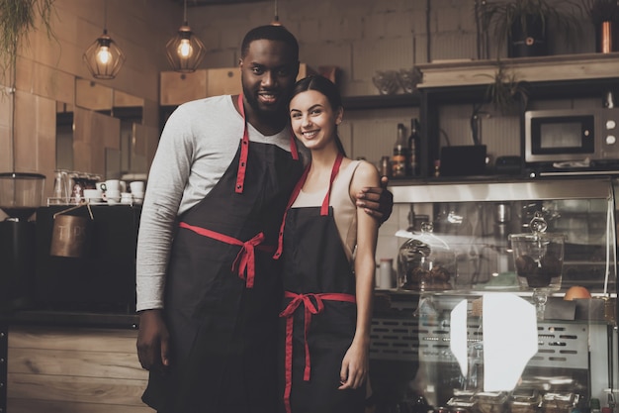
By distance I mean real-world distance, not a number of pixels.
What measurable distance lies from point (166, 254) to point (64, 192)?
1.83 m

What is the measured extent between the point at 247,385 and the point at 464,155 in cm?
292

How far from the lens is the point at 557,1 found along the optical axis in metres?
5.20

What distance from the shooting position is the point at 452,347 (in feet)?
8.71

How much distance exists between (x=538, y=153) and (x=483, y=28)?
0.97 meters

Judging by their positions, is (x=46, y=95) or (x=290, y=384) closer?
(x=290, y=384)

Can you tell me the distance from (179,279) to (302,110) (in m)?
0.59

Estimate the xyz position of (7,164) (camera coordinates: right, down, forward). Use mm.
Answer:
(-1550, -213, 4145)

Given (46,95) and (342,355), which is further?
(46,95)

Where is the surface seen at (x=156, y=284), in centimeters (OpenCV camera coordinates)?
(-43, 22, 226)

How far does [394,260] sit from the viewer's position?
16.6 ft

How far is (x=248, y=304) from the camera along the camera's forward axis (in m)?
2.29

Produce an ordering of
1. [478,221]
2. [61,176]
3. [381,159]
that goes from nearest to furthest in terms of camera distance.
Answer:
[478,221], [61,176], [381,159]

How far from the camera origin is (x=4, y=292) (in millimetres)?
3502

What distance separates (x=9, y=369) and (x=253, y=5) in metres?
3.45

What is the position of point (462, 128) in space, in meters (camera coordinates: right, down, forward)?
(1.01, -0.51, 5.32)

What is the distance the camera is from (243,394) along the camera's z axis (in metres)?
2.29

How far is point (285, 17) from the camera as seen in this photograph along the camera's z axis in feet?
18.9

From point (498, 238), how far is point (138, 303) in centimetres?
134

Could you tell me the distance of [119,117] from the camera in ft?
16.7

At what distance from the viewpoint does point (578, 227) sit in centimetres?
286

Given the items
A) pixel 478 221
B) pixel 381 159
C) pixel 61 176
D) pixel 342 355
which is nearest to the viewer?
pixel 342 355

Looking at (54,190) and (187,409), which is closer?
(187,409)
